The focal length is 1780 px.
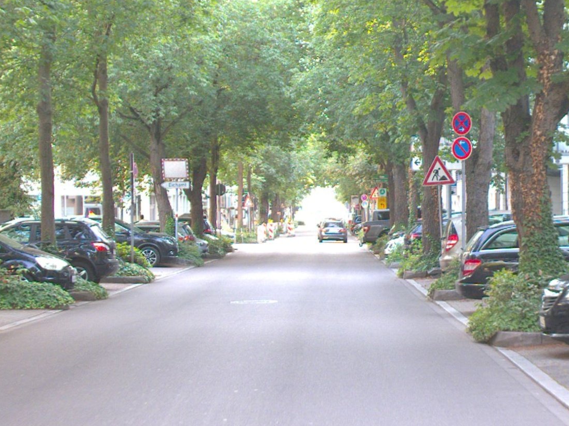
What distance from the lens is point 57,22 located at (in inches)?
1296

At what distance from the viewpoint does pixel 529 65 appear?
71.5 ft

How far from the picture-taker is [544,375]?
17.0 metres

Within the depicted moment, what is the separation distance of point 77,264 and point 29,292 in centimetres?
207

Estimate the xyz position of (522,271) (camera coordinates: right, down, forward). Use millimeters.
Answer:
(2905, 710, 21674)

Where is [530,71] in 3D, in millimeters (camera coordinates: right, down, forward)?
(2988, -1712, 21572)

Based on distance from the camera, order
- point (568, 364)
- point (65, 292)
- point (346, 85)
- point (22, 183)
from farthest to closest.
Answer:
point (22, 183) > point (346, 85) > point (65, 292) > point (568, 364)

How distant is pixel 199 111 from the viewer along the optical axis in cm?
6171

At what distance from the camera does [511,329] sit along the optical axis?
20596 mm

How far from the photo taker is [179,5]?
3949cm

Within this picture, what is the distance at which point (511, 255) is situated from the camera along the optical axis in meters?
27.0

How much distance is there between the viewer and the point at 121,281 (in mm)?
36385

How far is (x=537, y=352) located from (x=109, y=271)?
2199cm

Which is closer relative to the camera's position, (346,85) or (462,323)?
(462,323)

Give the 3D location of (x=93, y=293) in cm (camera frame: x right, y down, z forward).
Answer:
(-376, 157, 3511)

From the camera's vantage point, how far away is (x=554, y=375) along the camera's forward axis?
1683 centimetres

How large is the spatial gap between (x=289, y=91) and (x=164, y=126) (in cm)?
447

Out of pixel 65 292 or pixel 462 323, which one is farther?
pixel 65 292

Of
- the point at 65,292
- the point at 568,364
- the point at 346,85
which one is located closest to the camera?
the point at 568,364

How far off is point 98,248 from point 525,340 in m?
21.3

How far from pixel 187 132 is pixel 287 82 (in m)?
6.37

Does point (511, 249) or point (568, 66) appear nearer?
point (568, 66)

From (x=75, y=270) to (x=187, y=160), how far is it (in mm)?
29335
